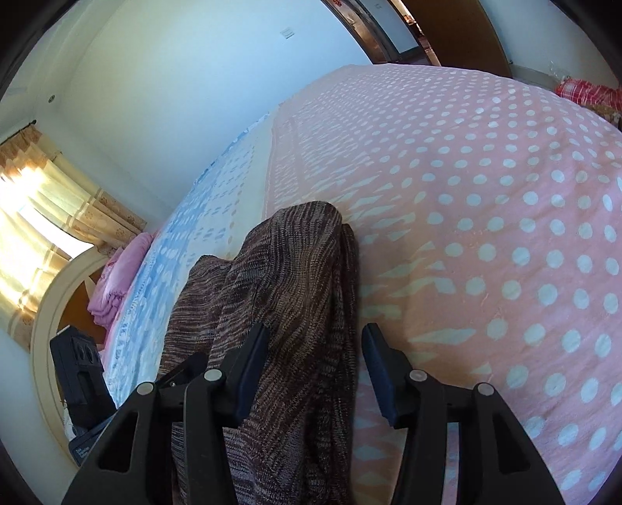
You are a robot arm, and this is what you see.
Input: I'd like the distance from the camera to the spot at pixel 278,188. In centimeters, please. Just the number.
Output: 30.4
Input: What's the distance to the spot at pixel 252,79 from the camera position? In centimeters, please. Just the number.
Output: 147.4
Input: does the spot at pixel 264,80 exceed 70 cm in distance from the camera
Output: Yes
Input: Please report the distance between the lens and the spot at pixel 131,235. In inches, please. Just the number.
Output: 60.1
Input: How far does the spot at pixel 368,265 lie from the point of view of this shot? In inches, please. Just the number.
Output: 5.5
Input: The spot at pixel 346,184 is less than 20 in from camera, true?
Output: Yes
